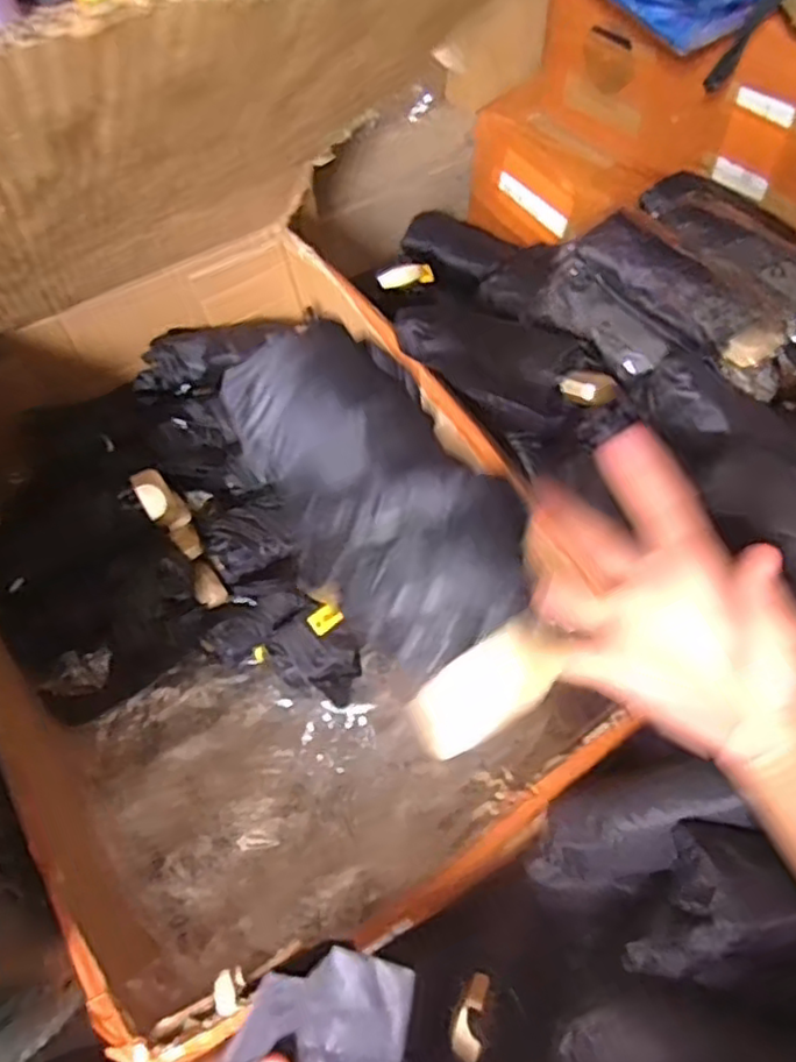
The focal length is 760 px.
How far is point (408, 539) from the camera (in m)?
0.263
